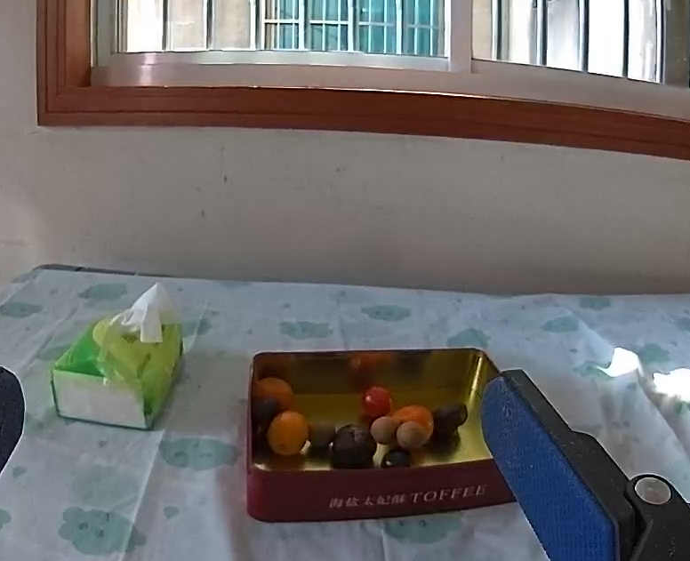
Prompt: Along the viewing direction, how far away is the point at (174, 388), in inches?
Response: 20.8 in.

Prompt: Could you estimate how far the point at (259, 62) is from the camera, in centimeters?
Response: 91.6 cm.

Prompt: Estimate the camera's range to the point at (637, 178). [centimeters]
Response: 85.7 cm.

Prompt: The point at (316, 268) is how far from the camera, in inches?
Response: 37.1 in.

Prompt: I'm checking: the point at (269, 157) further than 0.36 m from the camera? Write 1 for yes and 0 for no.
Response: 1

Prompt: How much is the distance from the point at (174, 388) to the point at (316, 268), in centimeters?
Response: 45.1 cm.

